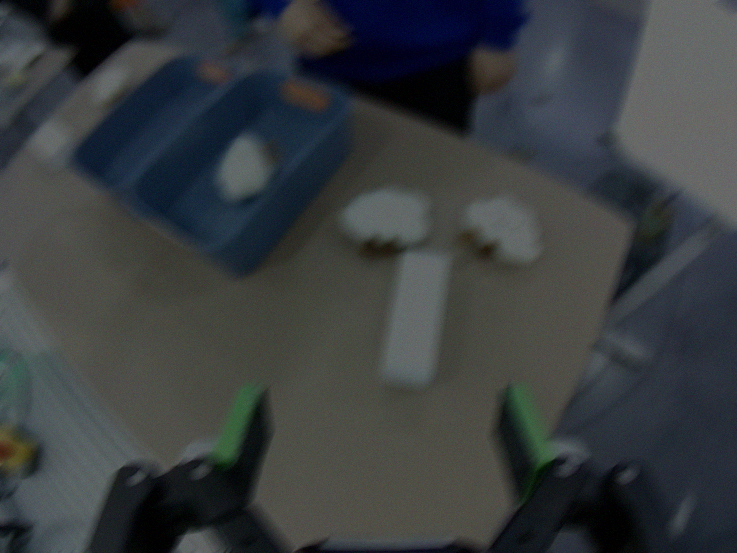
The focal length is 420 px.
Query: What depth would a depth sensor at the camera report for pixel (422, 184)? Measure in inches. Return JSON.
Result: {"estimate_in": 22}
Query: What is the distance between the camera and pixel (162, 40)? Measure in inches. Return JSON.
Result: {"estimate_in": 91}
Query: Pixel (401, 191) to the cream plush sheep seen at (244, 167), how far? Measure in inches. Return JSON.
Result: {"estimate_in": 8}
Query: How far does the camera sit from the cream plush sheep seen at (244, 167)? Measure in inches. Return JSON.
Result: {"estimate_in": 20}
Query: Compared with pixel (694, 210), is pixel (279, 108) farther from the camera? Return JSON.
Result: {"estimate": false}
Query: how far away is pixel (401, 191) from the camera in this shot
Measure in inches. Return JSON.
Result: {"estimate_in": 21}
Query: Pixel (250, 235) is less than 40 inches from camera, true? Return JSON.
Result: {"estimate": true}
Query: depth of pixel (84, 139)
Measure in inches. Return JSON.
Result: {"estimate_in": 21}
